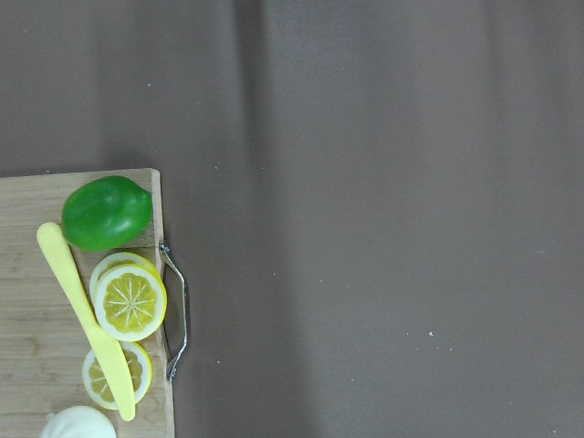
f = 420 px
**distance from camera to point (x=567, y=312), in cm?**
33.4

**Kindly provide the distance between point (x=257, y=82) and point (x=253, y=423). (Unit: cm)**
28.7

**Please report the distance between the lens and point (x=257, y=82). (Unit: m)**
0.354

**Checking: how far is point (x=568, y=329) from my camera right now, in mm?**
334

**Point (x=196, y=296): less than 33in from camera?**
Yep

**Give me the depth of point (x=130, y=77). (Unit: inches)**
14.3

